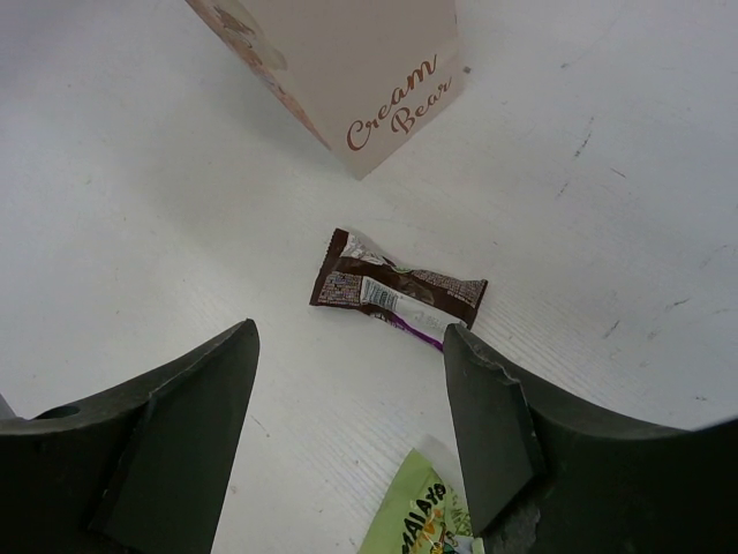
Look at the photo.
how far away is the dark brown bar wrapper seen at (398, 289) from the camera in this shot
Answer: 12.3 inches
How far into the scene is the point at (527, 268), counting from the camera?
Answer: 12.5 inches
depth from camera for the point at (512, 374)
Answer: 3.9 inches
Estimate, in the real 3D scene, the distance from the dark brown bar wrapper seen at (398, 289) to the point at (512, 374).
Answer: 8.4 inches
